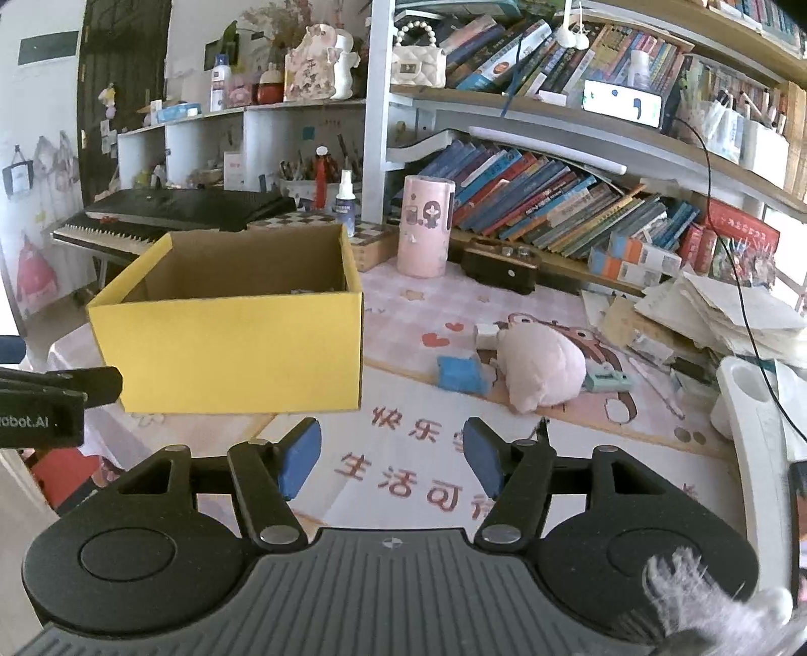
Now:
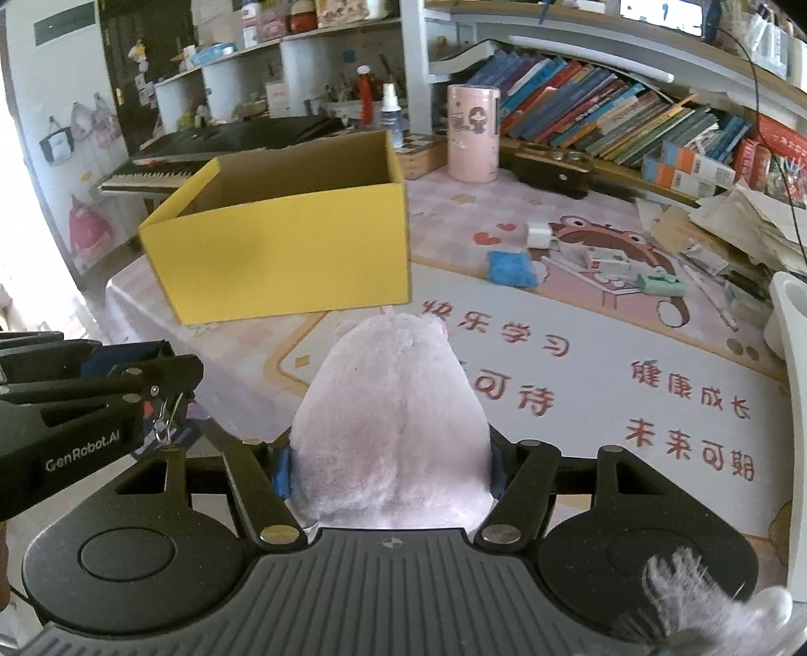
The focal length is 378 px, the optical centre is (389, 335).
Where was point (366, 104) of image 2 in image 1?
[320, 186]
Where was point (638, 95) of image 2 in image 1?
[590, 187]
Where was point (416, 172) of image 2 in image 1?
[366, 264]
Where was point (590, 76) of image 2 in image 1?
[544, 169]
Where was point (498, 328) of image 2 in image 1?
[449, 437]
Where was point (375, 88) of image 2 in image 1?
[329, 169]
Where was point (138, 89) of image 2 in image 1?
[102, 135]
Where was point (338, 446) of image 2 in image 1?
hidden
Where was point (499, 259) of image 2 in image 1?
[450, 365]
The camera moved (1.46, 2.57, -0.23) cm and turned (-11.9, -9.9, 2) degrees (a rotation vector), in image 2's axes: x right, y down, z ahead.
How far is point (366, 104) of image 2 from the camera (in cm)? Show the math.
Match in image 1: (320, 186)
Lens distortion: too large to triangulate
Depth ≈ 71.2 cm
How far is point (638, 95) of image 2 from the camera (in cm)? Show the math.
Match in image 1: (590, 187)
Lens distortion: too large to triangulate
Depth ≈ 47.6 cm
